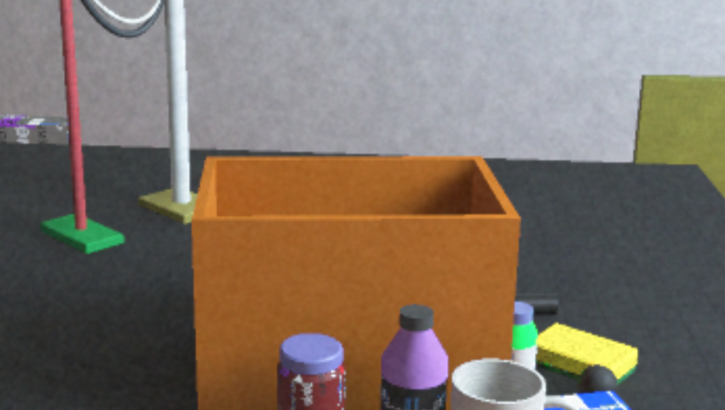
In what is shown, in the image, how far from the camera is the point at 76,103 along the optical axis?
1452mm

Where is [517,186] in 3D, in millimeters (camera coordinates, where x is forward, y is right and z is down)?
(1790, 257, -31)

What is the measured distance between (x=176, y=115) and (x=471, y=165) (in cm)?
58.5

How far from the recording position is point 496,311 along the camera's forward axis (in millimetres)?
1013

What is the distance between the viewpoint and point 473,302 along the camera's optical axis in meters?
1.009

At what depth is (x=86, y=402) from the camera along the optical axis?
3.543 feet

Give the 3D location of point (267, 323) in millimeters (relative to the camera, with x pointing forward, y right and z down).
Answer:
(1001, -90, 112)

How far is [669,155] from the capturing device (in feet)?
7.751

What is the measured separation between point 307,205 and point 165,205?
515mm

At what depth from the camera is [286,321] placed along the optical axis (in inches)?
39.44

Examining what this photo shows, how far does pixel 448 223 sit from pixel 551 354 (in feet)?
0.875

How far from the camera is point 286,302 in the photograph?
3.266ft

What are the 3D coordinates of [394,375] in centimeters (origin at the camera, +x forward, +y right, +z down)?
(94.7, 2.8, 15.1)

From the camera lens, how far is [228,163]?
1.144 meters

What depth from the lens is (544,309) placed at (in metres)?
1.296
